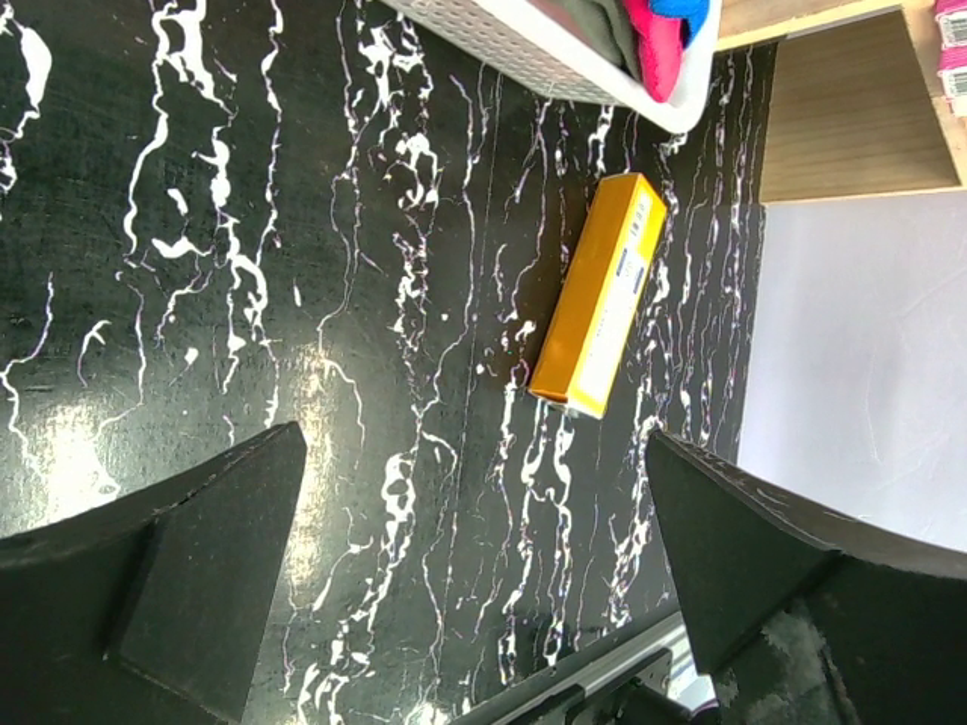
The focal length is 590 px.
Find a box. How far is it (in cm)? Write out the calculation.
Pixel: (593, 320)
Edges: (566, 280), (636, 304)
Span in the image = sqrt((636 - 566)^2 + (304 - 280)^2) = 74 px
Physical span ≈ 5.7 cm
Depth = focal length * physical span / span in the image = 590 * 5.7 / 74 = 45.4 cm
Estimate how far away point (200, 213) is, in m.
0.262
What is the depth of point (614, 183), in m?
0.466
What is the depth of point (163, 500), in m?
0.093
